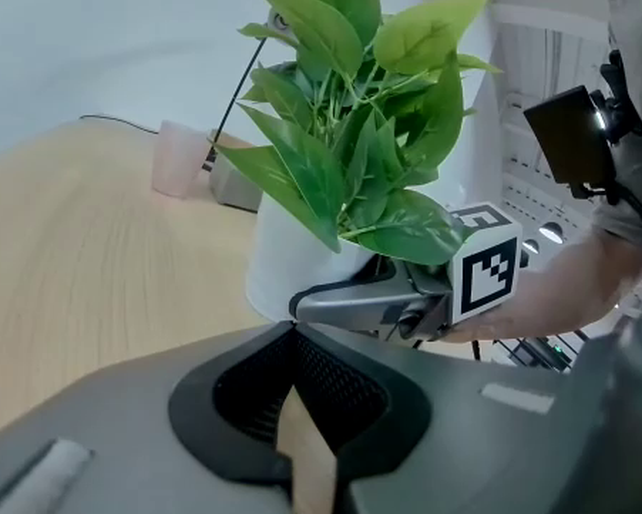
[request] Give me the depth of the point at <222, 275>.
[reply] 20.9cm
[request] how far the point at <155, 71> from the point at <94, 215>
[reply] 67.8cm
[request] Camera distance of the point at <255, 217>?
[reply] 36.7cm
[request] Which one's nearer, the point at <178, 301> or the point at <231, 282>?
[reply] the point at <178, 301>
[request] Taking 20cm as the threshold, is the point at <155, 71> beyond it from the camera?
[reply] yep
